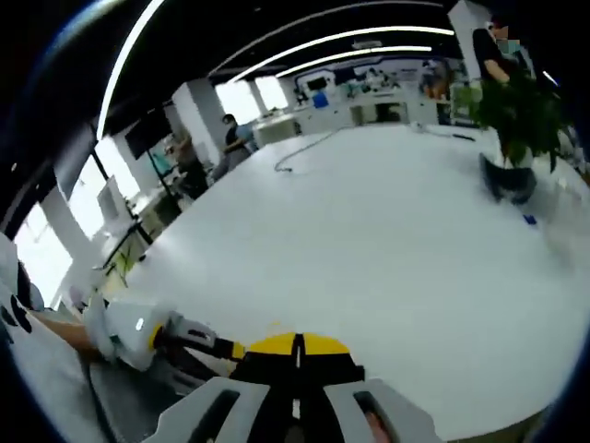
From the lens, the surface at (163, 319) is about 13 centimeters away.
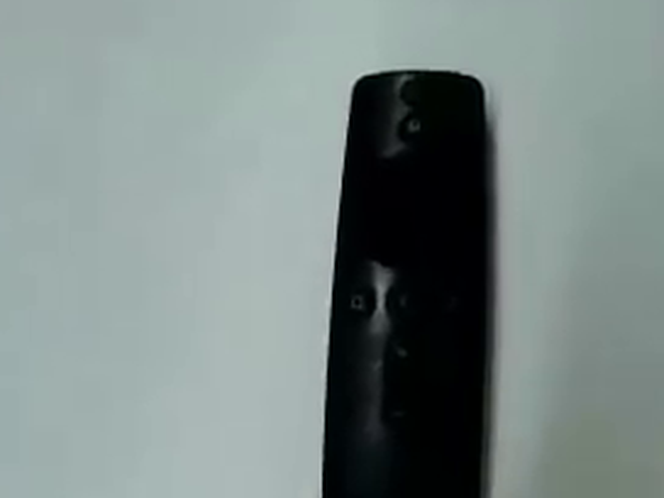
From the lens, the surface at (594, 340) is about 12 centimeters away.
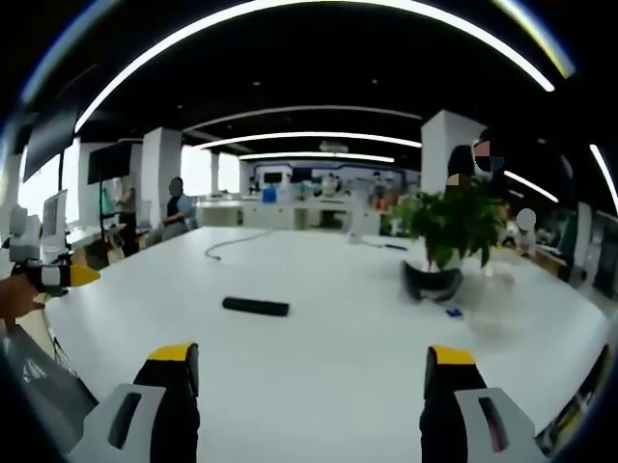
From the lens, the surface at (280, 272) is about 61 centimeters away.
